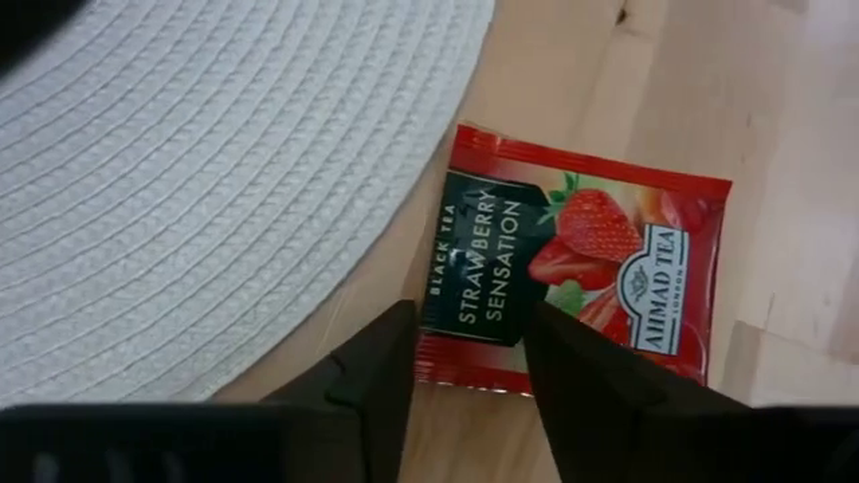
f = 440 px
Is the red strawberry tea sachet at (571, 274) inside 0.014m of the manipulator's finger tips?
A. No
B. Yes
A. No
